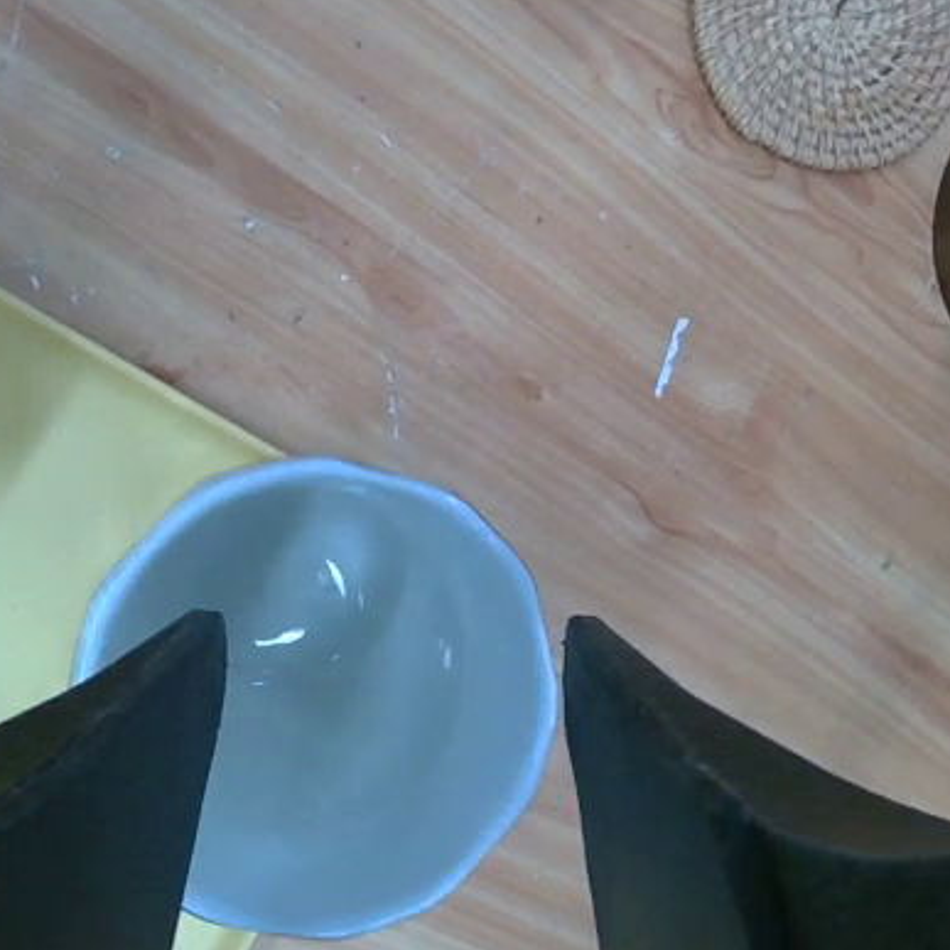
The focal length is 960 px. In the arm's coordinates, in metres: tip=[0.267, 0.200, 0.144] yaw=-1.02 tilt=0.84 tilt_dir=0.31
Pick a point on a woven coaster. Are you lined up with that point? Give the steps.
Woven coaster: at (835, 35)
Where the gripper would land, going straight down: (293, 558)
Error right in the picture ≈ 0.169 m
Error up in the picture ≈ 0.160 m
Picture right, in the arm's axes = (cos(yaw), sin(yaw)) = (cos(-1.02), sin(-1.02)) = (0.523, -0.852)
Picture up, in the arm's axes = (-sin(yaw), cos(yaw)) = (0.852, 0.523)
Move = error right · picture right + error up · picture up = 0.169 · (0.523, -0.852) + 0.160 · (0.852, 0.523) = (0.225, -0.060) m
Target = tip + move = (0.267, 0.200) + (0.225, -0.060) = (0.492, 0.140) m
Distance to move = √(0.225² + (-0.060)²) = 0.233 m
Lined up (within 0.02 m)? 0.233 ≥ 0.02, so no
